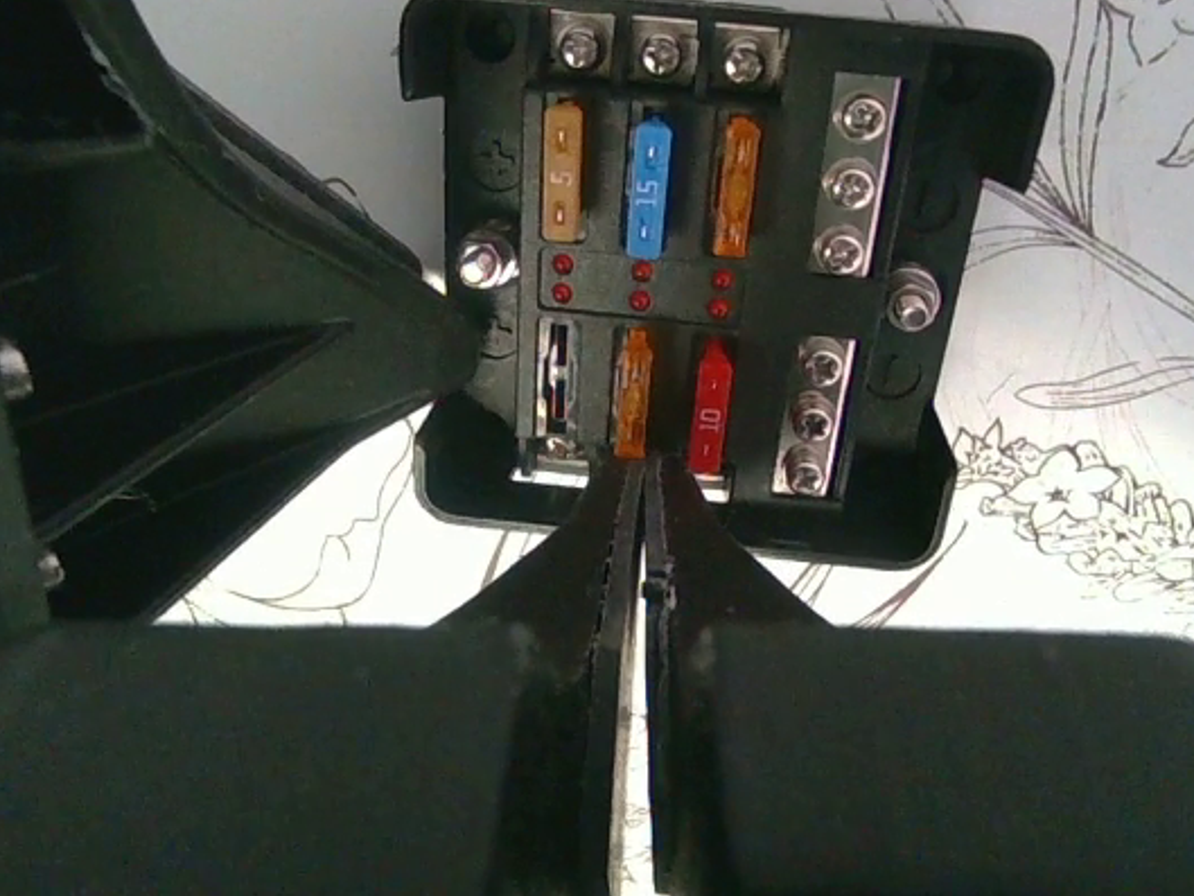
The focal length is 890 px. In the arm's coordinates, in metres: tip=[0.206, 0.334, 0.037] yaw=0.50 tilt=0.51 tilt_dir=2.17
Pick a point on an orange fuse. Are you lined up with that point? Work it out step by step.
Orange fuse: at (633, 387)
Spot straight below the gripper: (633, 403)
Gap right in the picture ~ 0.003 m
Gap up in the picture ~ 0.016 m
Picture right, in the arm's axes = (cos(yaw), sin(yaw)) = (cos(0.50), sin(0.50)) = (0.878, 0.479)
Picture up, in the arm's axes = (-sin(yaw), cos(yaw)) = (-0.479, 0.878)
Move = gap right * picture right + gap up * picture up = 0.003 * (0.878, 0.479) + 0.016 * (-0.479, 0.878) = (-0.005, 0.015) m
Goal = tip + move = (0.206, 0.334) + (-0.005, 0.015) = (0.201, 0.349) m
Distance to move = sqrt((-0.005)**2 + 0.015**2) = 0.016 m
Lined up (within 0.02 m)? 0.016 < 0.02, so yes
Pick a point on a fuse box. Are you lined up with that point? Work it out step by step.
Fuse box: at (714, 251)
Spot straight below the gripper: (633, 403)
Gap right in the picture ~ 0.015 m
Gap up in the picture ~ 0.038 m
Picture right, in the arm's axes = (cos(yaw), sin(yaw)) = (cos(0.50), sin(0.50)) = (0.878, 0.479)
Picture up, in the arm's axes = (-sin(yaw), cos(yaw)) = (-0.479, 0.878)
Move = gap right * picture right + gap up * picture up = 0.015 * (0.878, 0.479) + 0.038 * (-0.479, 0.878) = (-0.005, 0.041) m
Goal = tip + move = (0.206, 0.334) + (-0.005, 0.041) = (0.201, 0.375) m
Distance to move = sqrt((-0.005)**2 + 0.041**2) = 0.041 m
Lined up (within 0.02 m)? 0.041 >= 0.02, so no
